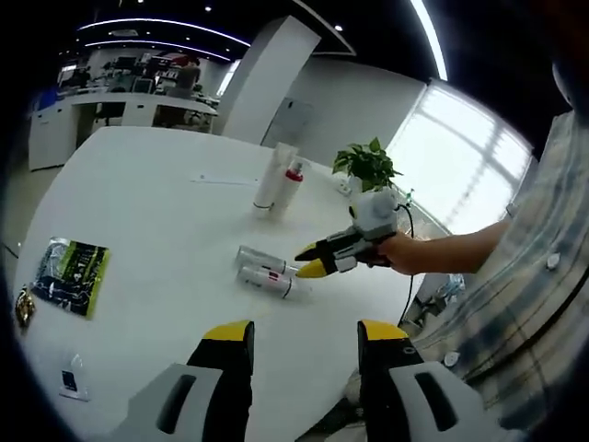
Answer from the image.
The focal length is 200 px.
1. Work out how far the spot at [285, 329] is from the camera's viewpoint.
25.8 centimeters
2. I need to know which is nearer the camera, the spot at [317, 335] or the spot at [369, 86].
the spot at [317, 335]
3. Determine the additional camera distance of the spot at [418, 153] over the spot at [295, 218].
144.8 centimeters
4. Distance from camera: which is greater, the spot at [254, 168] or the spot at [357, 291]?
the spot at [254, 168]
